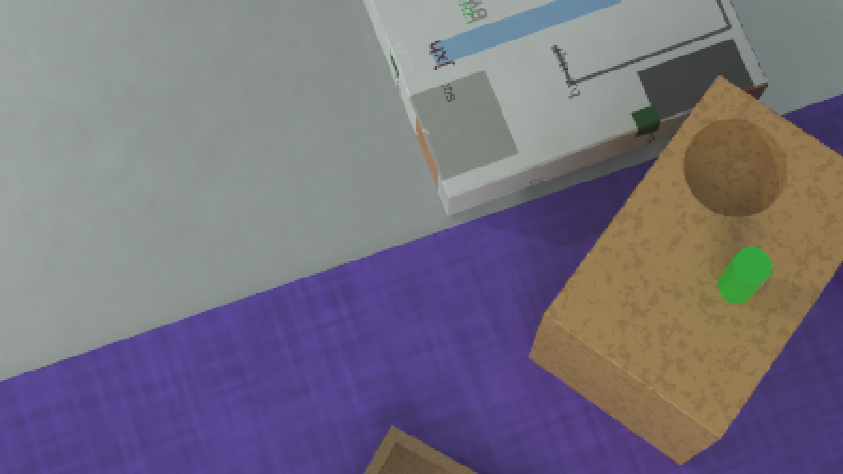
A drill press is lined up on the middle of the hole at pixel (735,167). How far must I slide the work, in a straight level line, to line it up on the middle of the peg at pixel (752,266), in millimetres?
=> 38 mm.
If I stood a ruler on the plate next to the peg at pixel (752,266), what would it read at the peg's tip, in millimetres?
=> 23 mm.
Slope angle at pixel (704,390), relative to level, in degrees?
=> 0 deg.
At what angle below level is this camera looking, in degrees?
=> 74 deg.
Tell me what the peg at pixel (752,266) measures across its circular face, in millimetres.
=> 11 mm.
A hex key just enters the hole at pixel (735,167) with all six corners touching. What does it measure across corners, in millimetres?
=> 33 mm.
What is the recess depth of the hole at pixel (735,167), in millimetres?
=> 10 mm.
